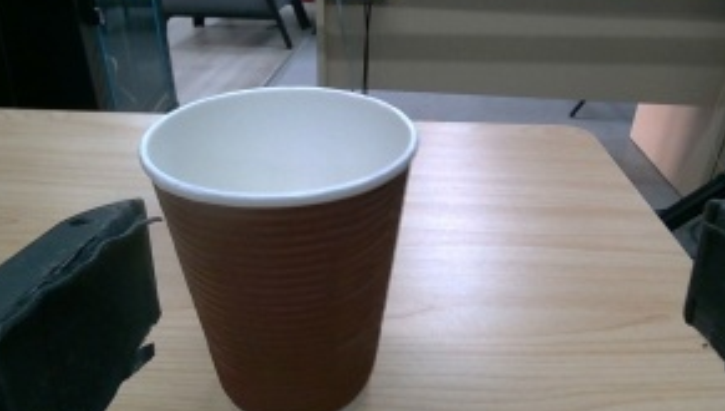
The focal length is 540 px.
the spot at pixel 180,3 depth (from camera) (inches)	118
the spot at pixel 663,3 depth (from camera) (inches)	52
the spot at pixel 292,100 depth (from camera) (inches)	8
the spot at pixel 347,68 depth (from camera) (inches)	59
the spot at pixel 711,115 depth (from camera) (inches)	59
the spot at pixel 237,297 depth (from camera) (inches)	6
